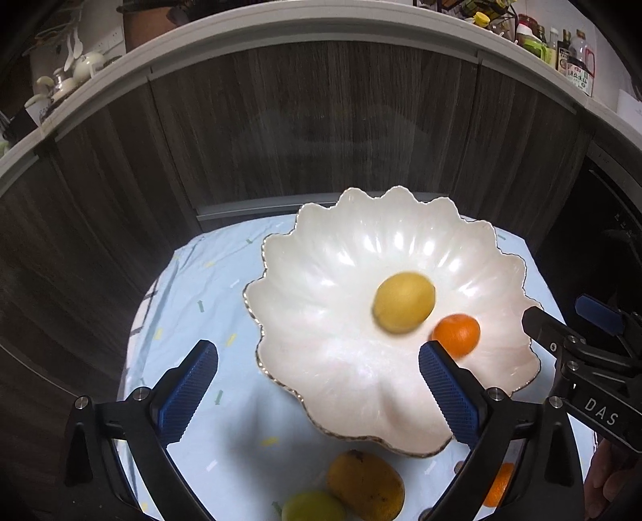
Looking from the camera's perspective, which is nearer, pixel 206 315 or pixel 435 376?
pixel 435 376

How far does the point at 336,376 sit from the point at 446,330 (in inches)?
4.29

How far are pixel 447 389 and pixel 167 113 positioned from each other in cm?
51.5

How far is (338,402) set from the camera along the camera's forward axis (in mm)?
178

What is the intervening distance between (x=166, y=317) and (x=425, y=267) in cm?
31.7

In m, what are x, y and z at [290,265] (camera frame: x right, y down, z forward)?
(-0.028, -0.007, 0.249)

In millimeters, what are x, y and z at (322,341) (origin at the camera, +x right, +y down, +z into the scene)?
(4, 66, 231)

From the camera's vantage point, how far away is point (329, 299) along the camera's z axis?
0.261 m

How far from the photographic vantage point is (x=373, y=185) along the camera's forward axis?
468 mm

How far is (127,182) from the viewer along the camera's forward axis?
1.321 ft

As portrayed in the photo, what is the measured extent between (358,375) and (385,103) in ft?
1.335

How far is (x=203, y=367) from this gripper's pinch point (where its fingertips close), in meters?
0.063

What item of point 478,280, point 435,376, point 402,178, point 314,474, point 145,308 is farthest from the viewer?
point 402,178

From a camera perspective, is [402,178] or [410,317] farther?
[402,178]

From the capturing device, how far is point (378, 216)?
0.287 meters

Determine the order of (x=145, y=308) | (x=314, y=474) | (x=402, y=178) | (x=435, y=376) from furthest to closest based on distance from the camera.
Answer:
(x=402, y=178), (x=145, y=308), (x=314, y=474), (x=435, y=376)

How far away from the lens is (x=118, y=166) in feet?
1.209

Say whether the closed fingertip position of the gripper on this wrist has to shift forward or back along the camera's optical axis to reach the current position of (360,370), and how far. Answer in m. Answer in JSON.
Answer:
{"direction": "forward", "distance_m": 0.079}

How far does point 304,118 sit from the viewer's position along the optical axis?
0.357 m

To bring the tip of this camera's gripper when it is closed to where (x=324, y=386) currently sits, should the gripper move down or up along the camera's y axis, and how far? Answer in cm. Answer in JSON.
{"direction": "down", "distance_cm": 5.9}

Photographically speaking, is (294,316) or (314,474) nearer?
(314,474)

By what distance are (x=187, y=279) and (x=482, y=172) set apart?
23.37 inches

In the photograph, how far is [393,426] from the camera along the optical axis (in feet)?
0.511

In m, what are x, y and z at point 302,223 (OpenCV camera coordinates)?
(-0.017, -0.052, 0.260)

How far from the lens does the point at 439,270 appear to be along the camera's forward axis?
27.2 cm

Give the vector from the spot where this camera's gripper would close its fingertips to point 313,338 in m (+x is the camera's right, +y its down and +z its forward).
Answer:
(-0.004, 0.027, 0.099)

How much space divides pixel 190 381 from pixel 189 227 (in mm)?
536
